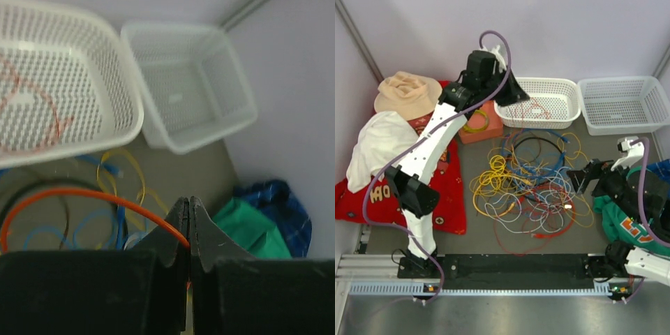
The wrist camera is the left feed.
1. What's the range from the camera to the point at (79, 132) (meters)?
about 0.514 meters
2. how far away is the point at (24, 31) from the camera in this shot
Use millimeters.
about 468 millimeters
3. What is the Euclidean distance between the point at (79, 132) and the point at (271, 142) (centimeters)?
about 48.6 centimeters
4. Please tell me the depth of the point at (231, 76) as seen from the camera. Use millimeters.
about 726 millimeters
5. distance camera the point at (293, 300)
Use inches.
about 1.1 inches
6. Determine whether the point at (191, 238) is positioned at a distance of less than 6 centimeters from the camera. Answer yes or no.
no
